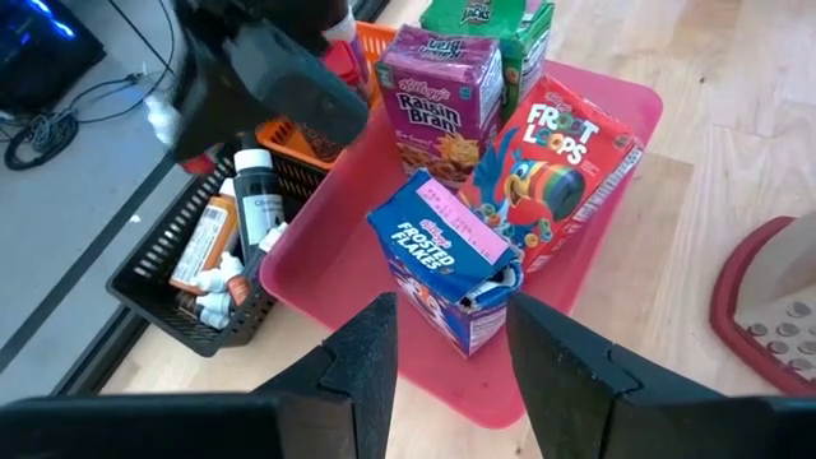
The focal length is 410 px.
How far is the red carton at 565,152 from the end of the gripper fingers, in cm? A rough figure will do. 18 centimetres
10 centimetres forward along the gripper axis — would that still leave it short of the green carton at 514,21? yep
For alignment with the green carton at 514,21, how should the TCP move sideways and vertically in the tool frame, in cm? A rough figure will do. right by 5 centimetres, then up by 9 centimetres
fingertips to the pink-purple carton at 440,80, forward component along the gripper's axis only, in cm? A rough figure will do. 17 centimetres
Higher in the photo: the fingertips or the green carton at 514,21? the green carton at 514,21
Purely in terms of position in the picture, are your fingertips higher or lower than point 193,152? lower
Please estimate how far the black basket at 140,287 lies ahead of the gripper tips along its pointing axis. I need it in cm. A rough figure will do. 18 centimetres
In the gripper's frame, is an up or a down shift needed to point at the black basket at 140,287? down
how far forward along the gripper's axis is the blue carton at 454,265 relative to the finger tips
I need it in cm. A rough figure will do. 8 centimetres
